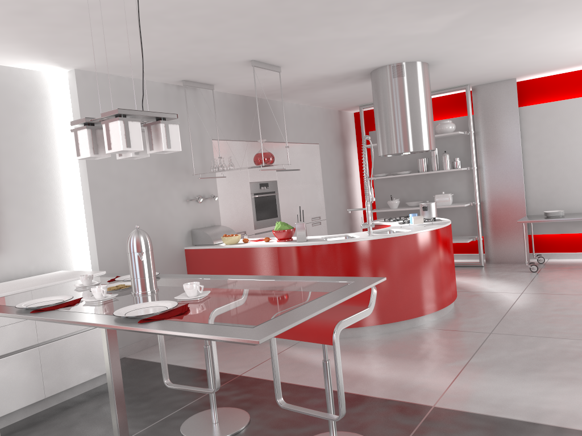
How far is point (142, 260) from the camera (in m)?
2.08
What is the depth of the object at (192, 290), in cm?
188.9
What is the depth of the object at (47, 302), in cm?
206.6
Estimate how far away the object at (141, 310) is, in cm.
172.5
